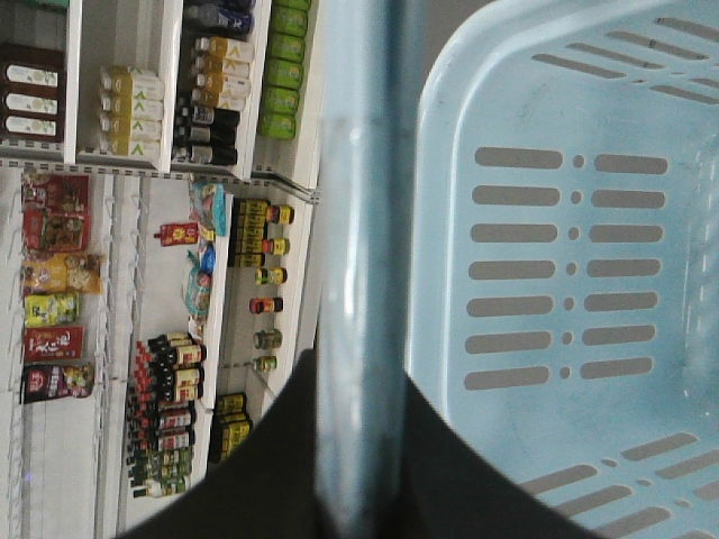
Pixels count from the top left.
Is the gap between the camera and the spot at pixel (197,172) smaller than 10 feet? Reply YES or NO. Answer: YES
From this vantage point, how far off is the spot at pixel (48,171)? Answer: roughly 6.6 feet
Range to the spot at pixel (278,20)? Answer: roughly 6.8 feet
